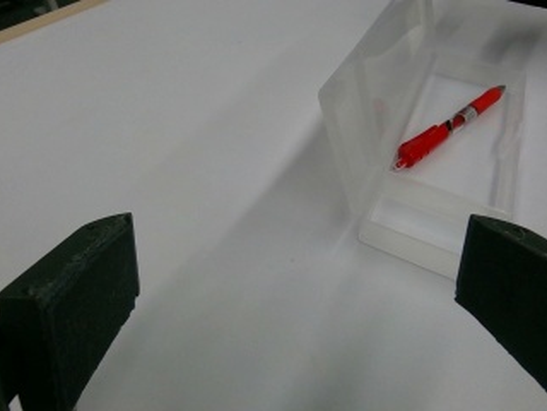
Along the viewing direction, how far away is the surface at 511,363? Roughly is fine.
about 171 mm

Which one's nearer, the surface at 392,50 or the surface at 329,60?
the surface at 392,50

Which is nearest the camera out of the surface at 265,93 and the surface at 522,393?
the surface at 522,393

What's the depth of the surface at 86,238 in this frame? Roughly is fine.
about 78 mm

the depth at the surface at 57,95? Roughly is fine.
about 297 mm

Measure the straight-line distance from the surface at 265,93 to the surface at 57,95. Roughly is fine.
about 170 mm

